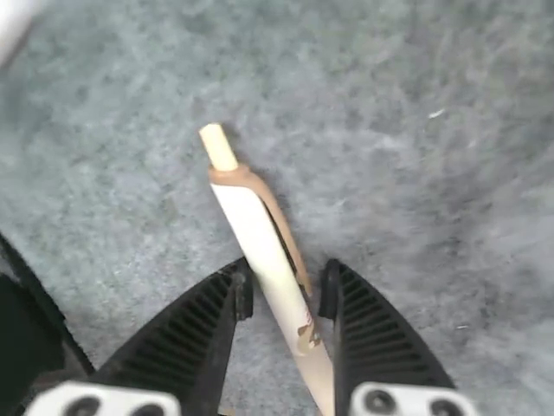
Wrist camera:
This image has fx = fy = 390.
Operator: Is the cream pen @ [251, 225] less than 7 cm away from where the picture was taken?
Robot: No
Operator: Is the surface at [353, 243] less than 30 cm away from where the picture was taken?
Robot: Yes
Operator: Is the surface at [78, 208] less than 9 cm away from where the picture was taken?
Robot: No
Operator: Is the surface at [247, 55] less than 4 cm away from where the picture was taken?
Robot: No
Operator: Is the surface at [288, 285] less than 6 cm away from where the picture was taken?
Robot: No
